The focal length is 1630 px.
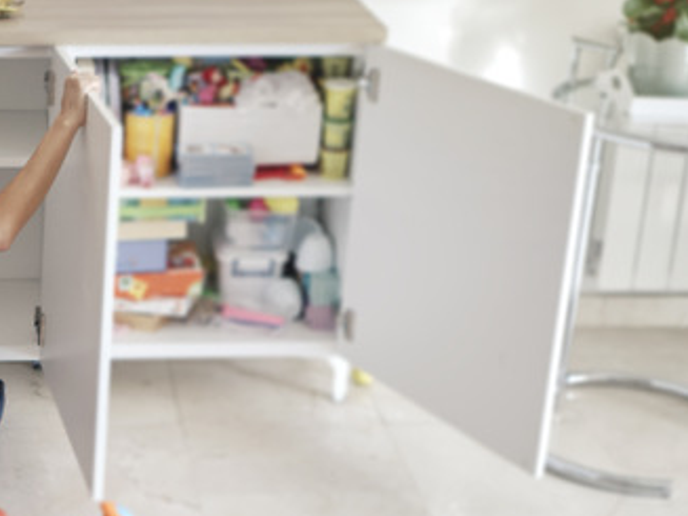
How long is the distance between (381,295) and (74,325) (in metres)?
0.59

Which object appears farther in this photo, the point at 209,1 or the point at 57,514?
the point at 209,1

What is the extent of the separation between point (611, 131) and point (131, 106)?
0.83 meters

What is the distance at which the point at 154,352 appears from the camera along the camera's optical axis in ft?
9.59

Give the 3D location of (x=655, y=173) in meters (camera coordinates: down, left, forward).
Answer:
(-0.17, -0.64, 3.45)

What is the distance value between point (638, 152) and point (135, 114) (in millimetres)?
1110

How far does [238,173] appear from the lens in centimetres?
289

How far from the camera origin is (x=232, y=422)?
2971 mm

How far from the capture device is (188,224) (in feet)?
10.7

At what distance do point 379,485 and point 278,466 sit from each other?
0.18 meters

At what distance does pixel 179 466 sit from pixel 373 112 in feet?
2.26

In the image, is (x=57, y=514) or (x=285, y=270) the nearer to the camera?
(x=57, y=514)

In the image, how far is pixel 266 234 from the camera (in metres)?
3.06

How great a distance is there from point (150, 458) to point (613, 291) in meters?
1.20

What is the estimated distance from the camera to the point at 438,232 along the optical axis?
2690 mm

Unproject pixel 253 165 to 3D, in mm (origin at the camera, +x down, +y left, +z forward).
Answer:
(-163, 160, 2889)

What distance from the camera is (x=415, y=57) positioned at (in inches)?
106

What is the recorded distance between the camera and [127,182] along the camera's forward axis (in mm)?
2887

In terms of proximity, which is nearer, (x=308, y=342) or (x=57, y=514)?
(x=57, y=514)

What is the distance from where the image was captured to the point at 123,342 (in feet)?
9.56

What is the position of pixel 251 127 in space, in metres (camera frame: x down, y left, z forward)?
(-0.23, 0.17, 2.92)
